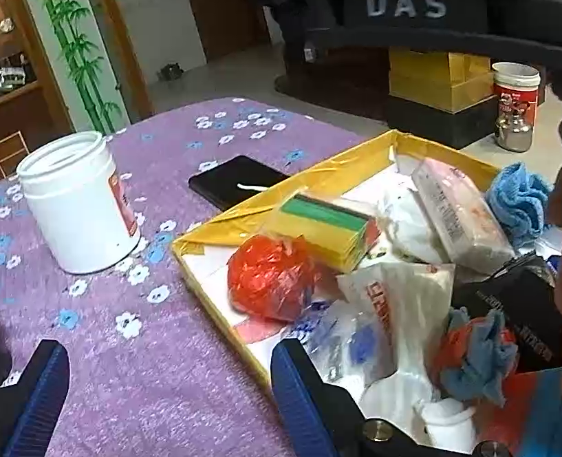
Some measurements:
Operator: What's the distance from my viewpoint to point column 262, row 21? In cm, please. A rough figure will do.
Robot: 487 cm.
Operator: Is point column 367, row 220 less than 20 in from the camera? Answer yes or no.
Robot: Yes.
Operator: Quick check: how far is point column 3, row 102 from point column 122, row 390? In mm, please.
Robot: 1057 mm.
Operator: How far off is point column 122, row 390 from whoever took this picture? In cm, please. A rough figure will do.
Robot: 24 cm.
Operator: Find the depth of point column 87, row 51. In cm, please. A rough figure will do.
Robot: 117 cm.
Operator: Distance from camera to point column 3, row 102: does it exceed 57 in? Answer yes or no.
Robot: No.
